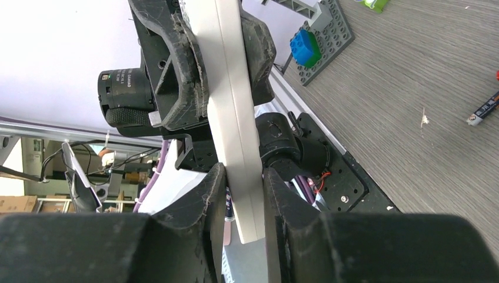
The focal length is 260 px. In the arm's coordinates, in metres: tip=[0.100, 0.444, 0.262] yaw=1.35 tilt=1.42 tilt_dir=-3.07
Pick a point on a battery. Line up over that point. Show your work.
Battery: pixel (482, 112)
Where the gripper would land: (457, 200)
Gap right in the image ≈ 0.046 m
Gap up in the image ≈ 0.079 m
Image right, in the arm's axes = (cos(yaw), sin(yaw)) = (cos(1.35), sin(1.35)) = (0.219, 0.976)
Image up, in the arm's axes = (-sin(yaw), cos(yaw)) = (-0.976, 0.219)
Move = gap right × image right + gap up × image up = 0.046 × (0.219, 0.976) + 0.079 × (-0.976, 0.219) = (-0.067, 0.062) m
Goal = tip + move = (0.100, 0.444) + (-0.067, 0.062) = (0.033, 0.506) m
Distance to move = √((-0.067)² + 0.062²) = 0.091 m
Lined up before the move (within 0.02 m)? 0.091 ≥ 0.02, so no
